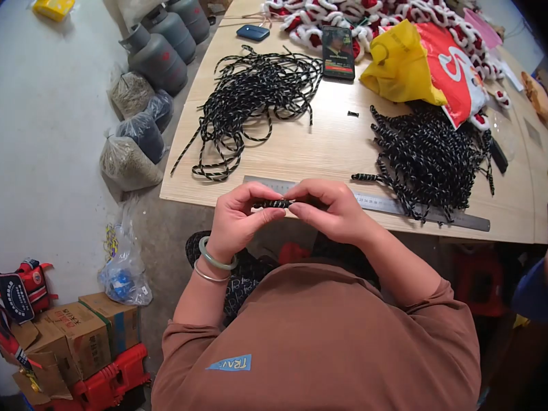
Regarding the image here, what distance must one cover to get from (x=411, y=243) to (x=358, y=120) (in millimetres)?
941

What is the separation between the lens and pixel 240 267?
1.911 feet

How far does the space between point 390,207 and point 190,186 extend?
1.351 feet

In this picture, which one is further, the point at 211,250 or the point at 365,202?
the point at 365,202

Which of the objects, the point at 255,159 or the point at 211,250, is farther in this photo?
the point at 255,159

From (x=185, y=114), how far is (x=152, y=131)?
2.849ft

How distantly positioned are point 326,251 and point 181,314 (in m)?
0.401

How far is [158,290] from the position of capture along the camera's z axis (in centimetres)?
113.4

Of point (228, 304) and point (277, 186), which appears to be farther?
point (228, 304)

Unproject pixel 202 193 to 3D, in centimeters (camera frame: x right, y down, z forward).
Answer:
(-14.8, -2.5, 42.0)

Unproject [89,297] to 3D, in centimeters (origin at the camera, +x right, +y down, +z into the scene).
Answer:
(-120.1, 62.5, 89.1)

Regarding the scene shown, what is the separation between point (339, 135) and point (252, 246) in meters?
0.839

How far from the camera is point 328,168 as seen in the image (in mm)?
395

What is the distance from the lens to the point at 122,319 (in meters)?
0.921

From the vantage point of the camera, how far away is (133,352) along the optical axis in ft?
3.070

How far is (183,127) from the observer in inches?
17.68

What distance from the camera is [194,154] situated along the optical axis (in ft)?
1.432

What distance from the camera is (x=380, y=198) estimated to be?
1.214 ft

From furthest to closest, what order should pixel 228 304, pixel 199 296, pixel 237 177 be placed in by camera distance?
1. pixel 228 304
2. pixel 237 177
3. pixel 199 296

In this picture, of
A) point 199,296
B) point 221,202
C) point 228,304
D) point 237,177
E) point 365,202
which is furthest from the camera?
point 228,304

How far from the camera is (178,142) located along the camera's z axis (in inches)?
17.50

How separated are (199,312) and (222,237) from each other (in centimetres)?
15.6

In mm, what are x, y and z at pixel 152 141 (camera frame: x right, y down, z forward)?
(-740, -396, 1104)
